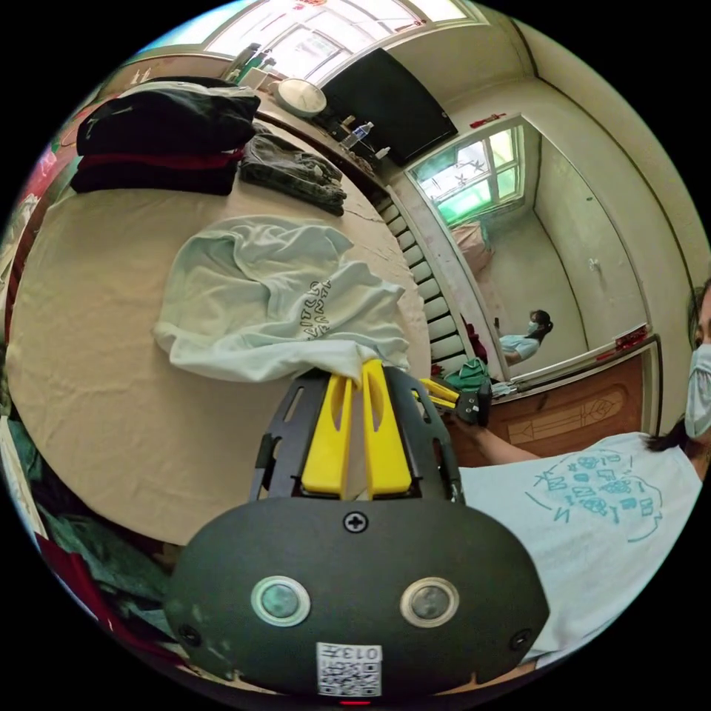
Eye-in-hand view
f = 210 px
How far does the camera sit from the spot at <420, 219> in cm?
115.9 centimetres.

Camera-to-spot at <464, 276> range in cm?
109.8 centimetres.

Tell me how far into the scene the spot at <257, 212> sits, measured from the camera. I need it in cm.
32.9 centimetres.

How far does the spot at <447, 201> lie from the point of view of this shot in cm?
227.1 centimetres.

